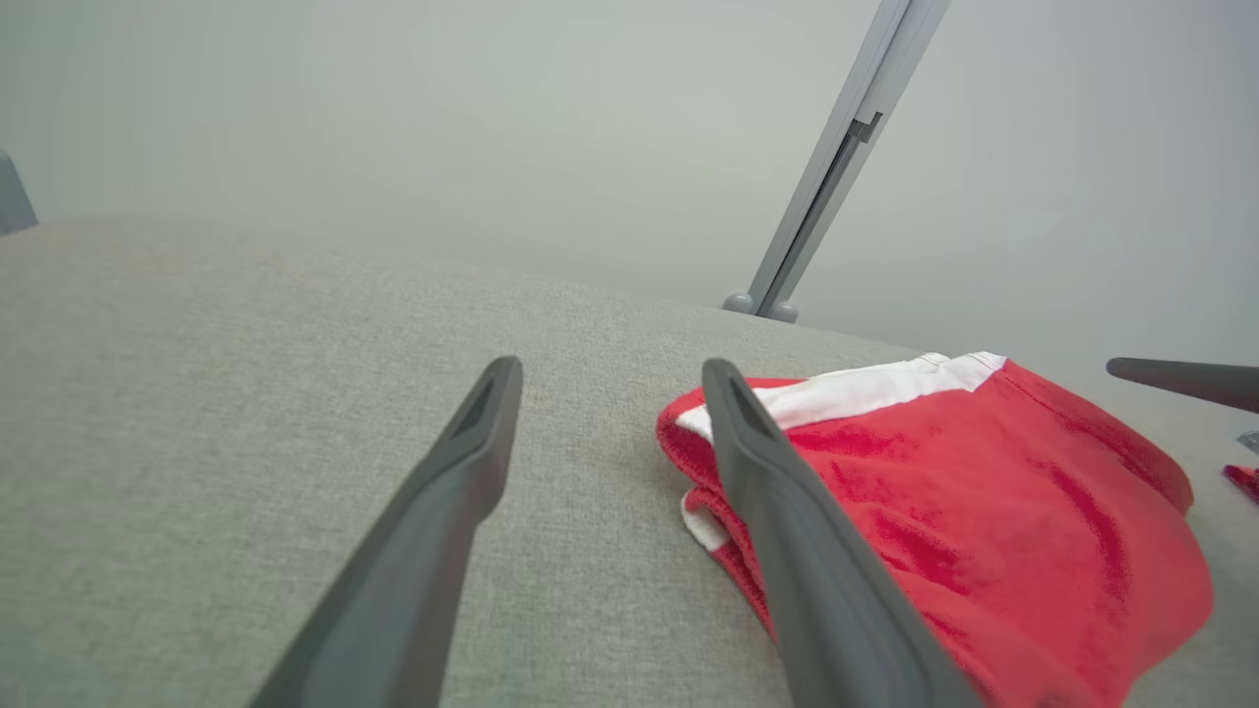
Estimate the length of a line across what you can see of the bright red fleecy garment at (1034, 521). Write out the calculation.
True size ≈ 19.4 cm
Edge pixels: (914, 360), (1145, 669)
Apparent size = √((1145 − 914)² + (669 − 360)²) = 386 px
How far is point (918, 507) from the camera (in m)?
0.213
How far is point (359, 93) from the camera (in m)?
0.526
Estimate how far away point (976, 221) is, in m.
0.631
